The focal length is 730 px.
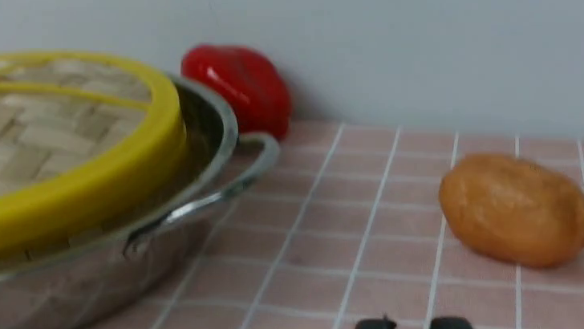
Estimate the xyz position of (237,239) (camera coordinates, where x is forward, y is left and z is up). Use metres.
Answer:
(0.434, 0.032, -0.044)

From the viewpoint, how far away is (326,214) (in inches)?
17.58

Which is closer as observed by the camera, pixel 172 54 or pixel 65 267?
pixel 65 267

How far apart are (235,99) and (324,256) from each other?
6.14 inches

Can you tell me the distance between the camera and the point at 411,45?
53.7 centimetres

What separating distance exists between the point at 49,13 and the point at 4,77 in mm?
192

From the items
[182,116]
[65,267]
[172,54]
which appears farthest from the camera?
[172,54]

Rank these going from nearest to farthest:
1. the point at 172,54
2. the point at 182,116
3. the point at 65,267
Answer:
the point at 65,267 < the point at 182,116 < the point at 172,54

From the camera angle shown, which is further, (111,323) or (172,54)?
(172,54)

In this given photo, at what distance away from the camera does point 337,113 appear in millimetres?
587

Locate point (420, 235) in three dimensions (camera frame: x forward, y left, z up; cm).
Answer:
(41.4, -7.4, -4.1)

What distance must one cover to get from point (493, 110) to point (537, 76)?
0.043m

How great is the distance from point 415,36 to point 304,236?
191 mm

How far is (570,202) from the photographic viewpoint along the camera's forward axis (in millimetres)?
357

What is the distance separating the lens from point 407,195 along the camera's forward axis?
45.4 cm

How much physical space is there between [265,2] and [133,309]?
0.267m

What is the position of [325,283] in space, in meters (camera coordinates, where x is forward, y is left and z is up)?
(0.386, -0.018, -0.063)

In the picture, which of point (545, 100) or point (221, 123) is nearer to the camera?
point (221, 123)

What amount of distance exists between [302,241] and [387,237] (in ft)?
0.163

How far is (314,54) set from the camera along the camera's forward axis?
0.567 meters

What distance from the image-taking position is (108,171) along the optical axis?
1.113 ft

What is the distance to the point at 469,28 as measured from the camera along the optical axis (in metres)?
0.515

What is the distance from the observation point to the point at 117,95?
41.9cm
